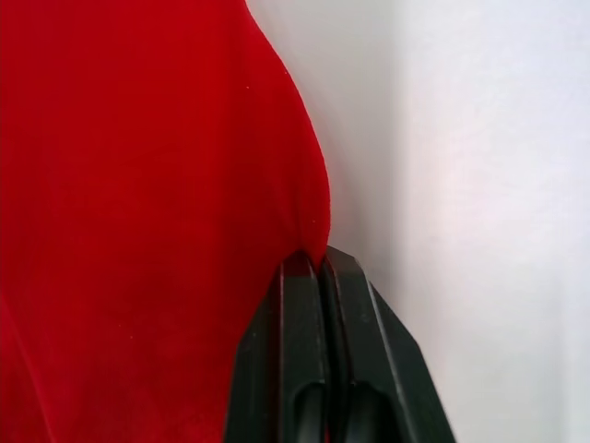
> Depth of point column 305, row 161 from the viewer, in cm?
It's roughly 8.7 centimetres from the lens.
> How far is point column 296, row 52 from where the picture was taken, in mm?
The camera is 98 millimetres from point column 296, row 52.
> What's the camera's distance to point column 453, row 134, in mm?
The camera is 89 millimetres from point column 453, row 134.
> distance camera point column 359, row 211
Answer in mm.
96 millimetres.
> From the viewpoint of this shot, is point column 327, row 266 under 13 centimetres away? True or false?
true
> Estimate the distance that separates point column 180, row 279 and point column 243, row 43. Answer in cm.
Estimated: 6.6 centimetres.
